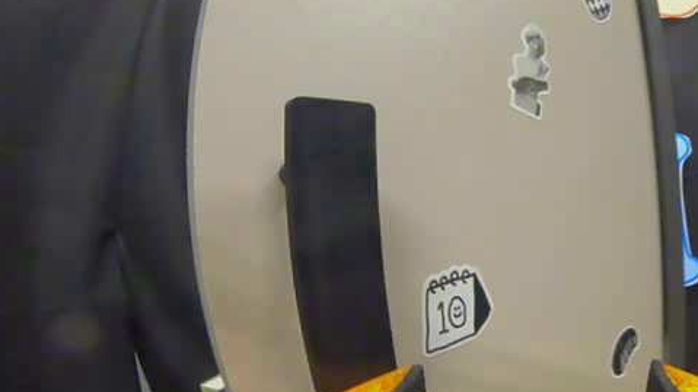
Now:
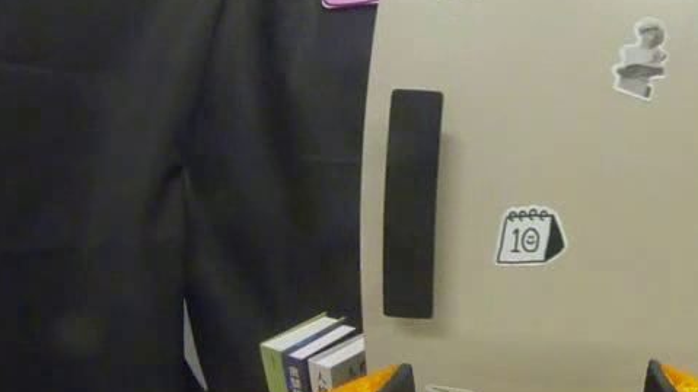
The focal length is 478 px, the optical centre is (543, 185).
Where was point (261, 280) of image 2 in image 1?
[199, 331]
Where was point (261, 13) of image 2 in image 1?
[169, 76]
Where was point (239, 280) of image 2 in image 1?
[180, 332]
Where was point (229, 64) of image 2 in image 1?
[145, 128]
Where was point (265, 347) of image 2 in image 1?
[204, 389]
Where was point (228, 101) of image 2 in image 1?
[147, 163]
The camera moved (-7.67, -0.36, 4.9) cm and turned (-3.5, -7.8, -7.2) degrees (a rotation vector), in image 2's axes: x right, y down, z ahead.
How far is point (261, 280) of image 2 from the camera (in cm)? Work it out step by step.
Same point in image 1: (199, 331)
Lens distortion: too large to triangulate
Depth: about 86.2 cm
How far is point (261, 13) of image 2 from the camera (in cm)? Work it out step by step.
Same point in image 1: (169, 76)
Lens distortion: too large to triangulate
Depth: about 88.8 cm
